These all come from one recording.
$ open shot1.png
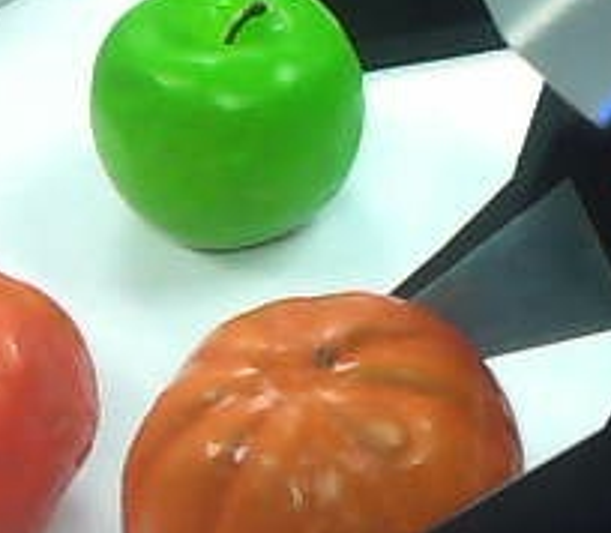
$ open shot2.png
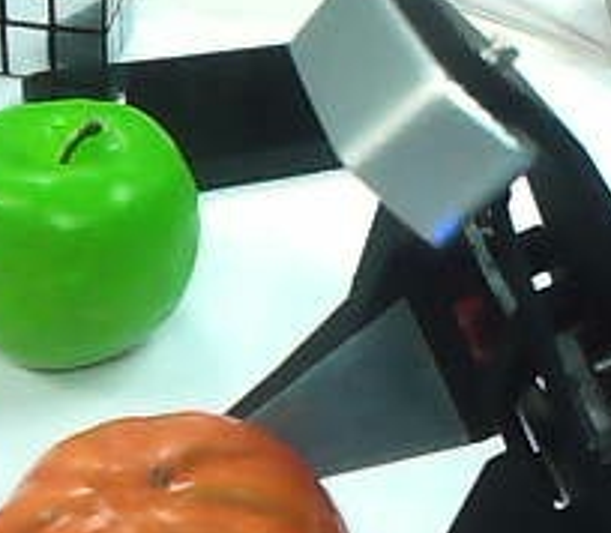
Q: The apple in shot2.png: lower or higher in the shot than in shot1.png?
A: Lower.
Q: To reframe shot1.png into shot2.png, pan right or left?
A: Right.
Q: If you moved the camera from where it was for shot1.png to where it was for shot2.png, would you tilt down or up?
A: Up.
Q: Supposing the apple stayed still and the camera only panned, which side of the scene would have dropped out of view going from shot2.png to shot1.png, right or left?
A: Right.
